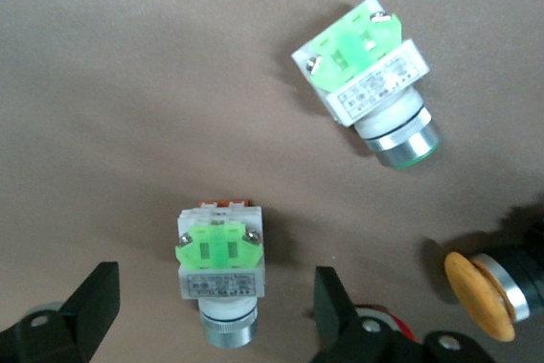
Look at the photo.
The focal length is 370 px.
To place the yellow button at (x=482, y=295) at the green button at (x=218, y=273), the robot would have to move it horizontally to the left in the image.
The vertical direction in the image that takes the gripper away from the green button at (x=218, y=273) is down.
